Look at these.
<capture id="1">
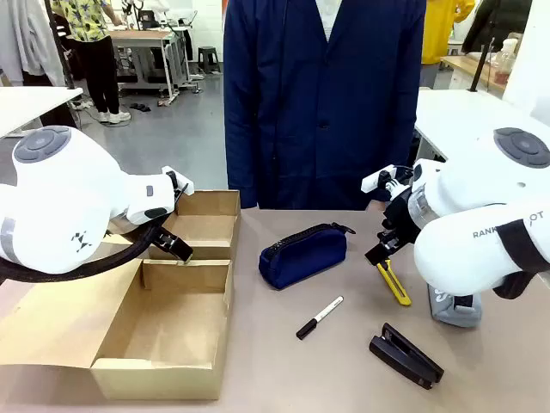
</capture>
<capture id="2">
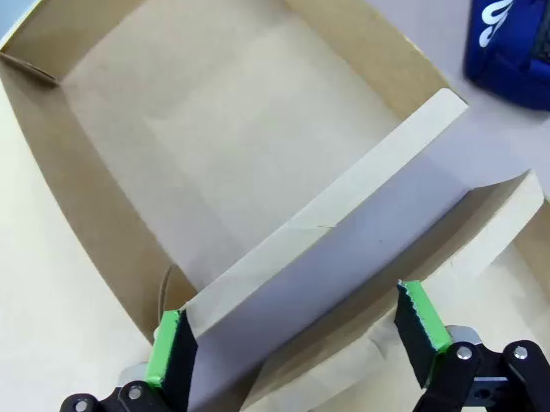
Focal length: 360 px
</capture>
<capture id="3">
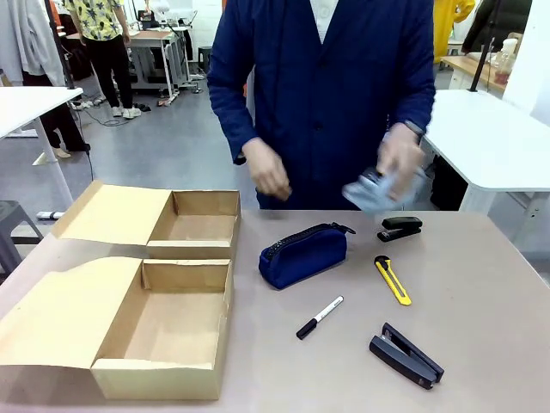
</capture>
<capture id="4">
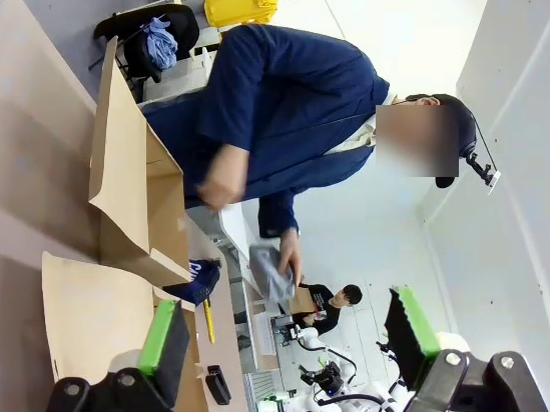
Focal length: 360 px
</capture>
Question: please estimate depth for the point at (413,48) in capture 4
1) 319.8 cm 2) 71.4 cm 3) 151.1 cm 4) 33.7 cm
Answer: 1) 319.8 cm

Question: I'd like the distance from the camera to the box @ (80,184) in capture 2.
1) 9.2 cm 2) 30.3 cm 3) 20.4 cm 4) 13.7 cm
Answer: 3) 20.4 cm

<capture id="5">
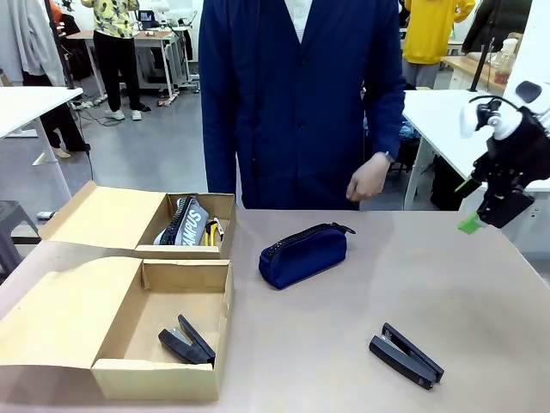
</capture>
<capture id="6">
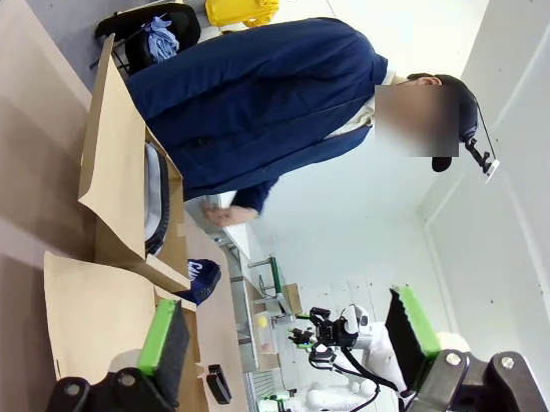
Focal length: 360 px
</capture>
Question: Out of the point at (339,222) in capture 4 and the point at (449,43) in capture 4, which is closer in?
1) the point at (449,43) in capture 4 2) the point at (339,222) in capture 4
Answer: 1) the point at (449,43) in capture 4

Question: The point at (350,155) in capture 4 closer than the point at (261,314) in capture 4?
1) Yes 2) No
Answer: 1) Yes

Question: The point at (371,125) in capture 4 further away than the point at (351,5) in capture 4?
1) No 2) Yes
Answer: 1) No

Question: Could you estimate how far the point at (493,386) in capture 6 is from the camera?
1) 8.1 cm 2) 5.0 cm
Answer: 1) 8.1 cm

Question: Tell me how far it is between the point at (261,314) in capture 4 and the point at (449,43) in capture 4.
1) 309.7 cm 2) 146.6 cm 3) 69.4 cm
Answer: 1) 309.7 cm

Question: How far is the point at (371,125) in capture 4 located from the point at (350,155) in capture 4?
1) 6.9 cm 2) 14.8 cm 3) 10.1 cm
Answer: 3) 10.1 cm

